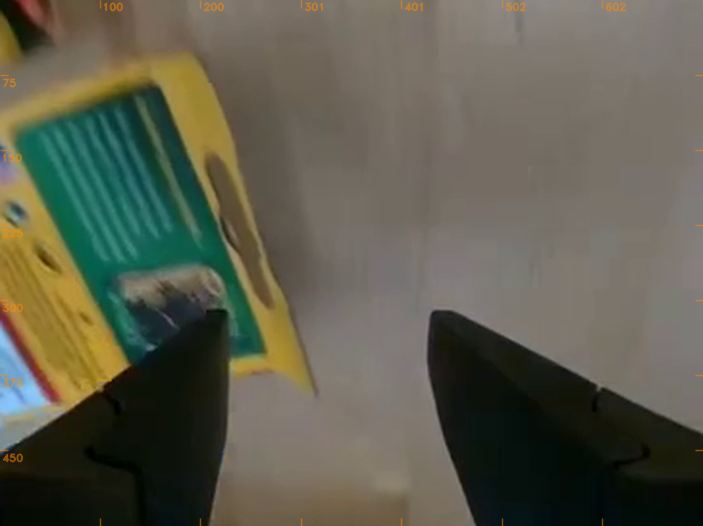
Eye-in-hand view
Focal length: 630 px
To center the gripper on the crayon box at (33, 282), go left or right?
left
